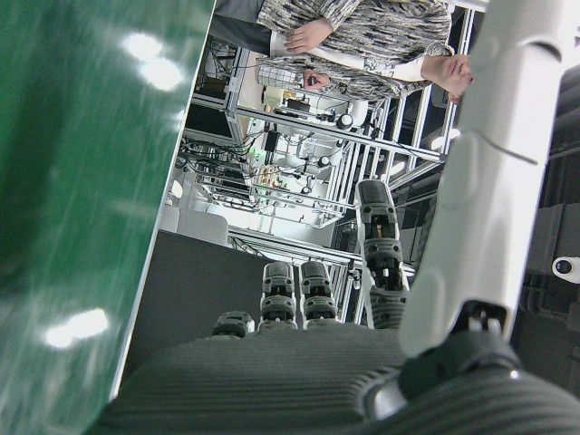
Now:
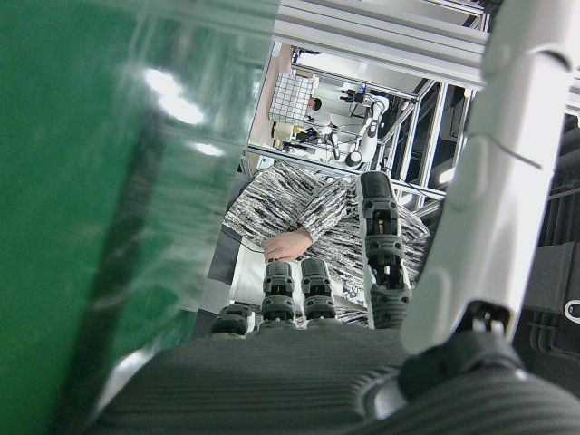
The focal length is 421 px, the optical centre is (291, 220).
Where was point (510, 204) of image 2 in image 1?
moved
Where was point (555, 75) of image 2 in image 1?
moved
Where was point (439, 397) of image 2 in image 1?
on the gripper
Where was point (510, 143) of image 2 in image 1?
moved
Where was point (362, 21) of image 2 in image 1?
out of view
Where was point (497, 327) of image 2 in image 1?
on the gripper
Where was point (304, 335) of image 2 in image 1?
on the gripper
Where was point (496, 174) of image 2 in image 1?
moved
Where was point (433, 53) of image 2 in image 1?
out of view
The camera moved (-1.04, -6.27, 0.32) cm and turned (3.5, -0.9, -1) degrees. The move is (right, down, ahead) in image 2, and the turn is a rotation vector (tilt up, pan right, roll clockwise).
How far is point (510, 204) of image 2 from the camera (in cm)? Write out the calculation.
In image 1: it moved, so can't triangulate
Depth by eye ≈ 7.0 cm
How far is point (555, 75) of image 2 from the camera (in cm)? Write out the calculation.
In image 1: it moved, so can't triangulate
Depth by eye ≈ 7.3 cm
